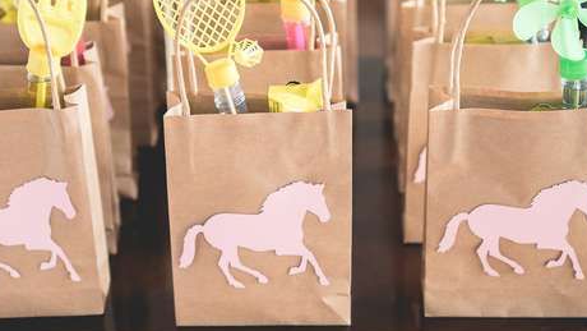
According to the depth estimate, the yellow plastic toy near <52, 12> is 1.3 m from the camera.
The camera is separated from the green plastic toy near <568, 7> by 1.3 m.
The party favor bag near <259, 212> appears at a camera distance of 1.3 m.
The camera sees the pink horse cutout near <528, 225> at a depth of 1.3 m.
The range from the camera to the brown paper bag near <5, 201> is 1.3 m.
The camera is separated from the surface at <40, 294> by 1.3 m.
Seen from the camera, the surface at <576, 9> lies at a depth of 1.3 m.
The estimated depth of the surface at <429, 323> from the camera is 1.3 m.
